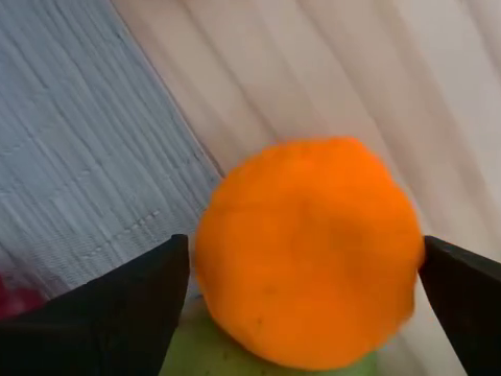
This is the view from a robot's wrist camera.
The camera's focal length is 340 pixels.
Which object has the greater depth, the green pear or the fruit at column 310, row 238?
Answer:
The green pear.
What is the distance between the fruit at column 310, row 238 and the green pear at column 212, row 358, measured point to point?
Answer:
6.1 cm.
The fruit at column 310, row 238: how wide?
Answer:
6.7 cm.
